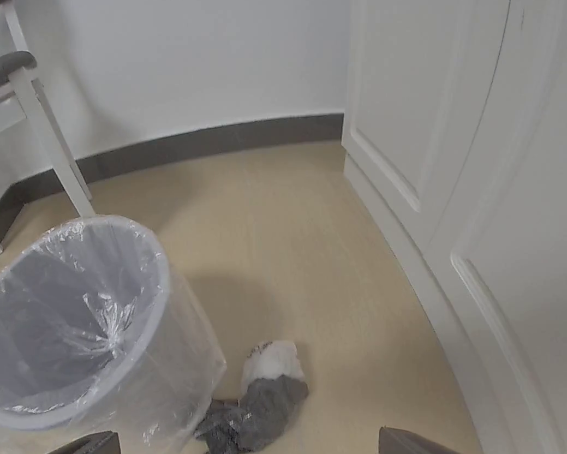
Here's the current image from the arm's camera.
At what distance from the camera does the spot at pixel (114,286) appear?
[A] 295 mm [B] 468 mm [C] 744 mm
A
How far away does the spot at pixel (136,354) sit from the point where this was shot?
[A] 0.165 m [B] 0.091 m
A
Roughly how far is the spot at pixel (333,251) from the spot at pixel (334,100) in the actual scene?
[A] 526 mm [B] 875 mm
A
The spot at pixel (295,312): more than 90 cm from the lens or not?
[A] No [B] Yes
A
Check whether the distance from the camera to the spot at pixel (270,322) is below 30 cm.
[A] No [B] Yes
A
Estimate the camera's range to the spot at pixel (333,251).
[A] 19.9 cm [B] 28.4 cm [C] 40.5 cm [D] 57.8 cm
D
